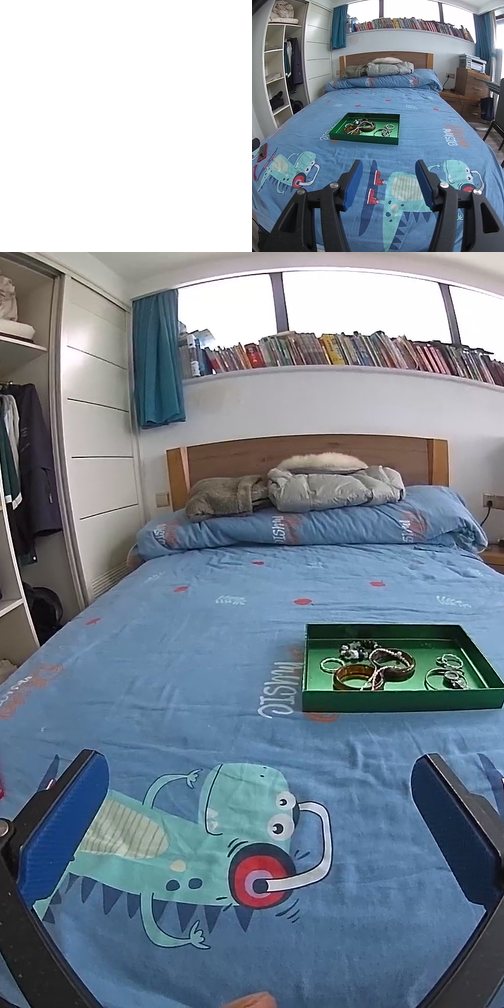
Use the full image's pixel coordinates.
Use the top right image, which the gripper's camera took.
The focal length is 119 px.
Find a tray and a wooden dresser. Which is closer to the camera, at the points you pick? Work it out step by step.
Tray: at (363, 138), depth ≈ 45.9 cm
Wooden dresser: at (472, 85), depth ≈ 136.9 cm
Comparison: 45.9 < 136.9
Answer: tray
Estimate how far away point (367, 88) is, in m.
1.39
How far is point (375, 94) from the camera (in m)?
1.12
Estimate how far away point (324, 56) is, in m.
1.51
